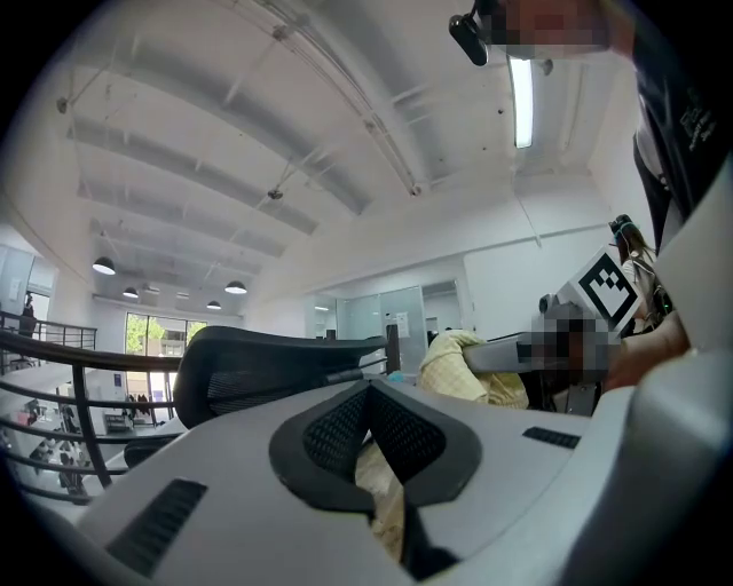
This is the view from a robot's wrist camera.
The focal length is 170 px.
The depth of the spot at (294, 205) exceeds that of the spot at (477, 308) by 3.2 ft.
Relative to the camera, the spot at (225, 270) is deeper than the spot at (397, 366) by 6.7 ft.
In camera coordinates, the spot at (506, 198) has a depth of 6.4 ft.
